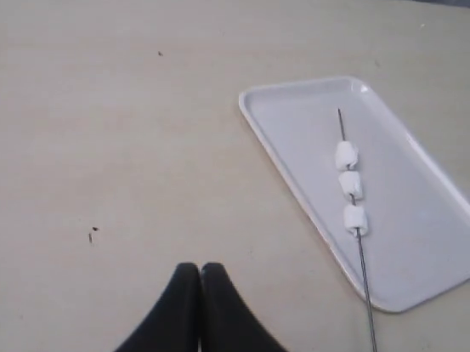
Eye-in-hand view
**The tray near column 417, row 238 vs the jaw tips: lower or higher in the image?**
In the image, the tray near column 417, row 238 appears higher than the jaw tips.

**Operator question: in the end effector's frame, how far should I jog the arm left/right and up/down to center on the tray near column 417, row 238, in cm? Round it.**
Move the gripper 21 cm to the right and 12 cm down.

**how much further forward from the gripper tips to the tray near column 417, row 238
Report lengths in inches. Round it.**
Something like 10 in.

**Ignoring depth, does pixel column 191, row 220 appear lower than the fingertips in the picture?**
No.

